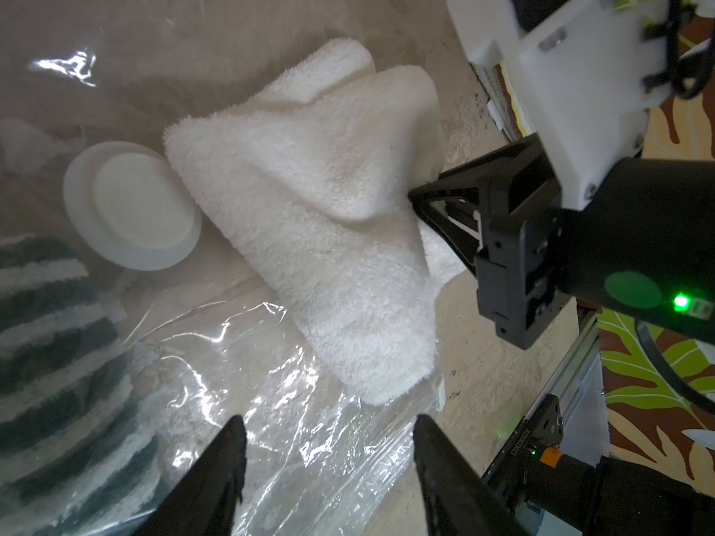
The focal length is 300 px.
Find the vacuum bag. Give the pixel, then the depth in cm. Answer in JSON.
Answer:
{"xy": [279, 370], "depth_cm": 18.9}

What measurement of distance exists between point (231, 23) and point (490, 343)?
35.4 cm

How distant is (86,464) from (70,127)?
12.7 cm

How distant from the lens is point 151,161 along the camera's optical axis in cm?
12.1

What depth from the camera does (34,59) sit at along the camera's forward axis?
114mm

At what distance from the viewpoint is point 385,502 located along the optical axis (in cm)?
25.2

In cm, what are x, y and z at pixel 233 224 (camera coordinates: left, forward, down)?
(5.7, 13.2, -1.9)

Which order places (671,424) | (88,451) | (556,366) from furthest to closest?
(671,424) > (556,366) > (88,451)

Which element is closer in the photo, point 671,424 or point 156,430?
point 156,430

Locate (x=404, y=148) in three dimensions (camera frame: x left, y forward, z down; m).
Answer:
(-0.028, 0.182, -0.068)

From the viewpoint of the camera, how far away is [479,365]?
33.6 centimetres

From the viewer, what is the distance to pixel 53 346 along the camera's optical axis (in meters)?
0.086

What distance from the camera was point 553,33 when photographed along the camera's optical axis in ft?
0.310

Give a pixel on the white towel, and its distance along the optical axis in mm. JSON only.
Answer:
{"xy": [312, 222], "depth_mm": 149}

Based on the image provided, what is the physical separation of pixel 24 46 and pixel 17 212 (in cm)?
6.5

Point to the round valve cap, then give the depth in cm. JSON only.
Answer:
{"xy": [131, 204], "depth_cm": 11.4}

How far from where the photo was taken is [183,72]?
0.149 metres

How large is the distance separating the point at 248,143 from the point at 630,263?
157 millimetres

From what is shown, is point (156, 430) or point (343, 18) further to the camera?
point (343, 18)

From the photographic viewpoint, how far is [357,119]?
17.0cm
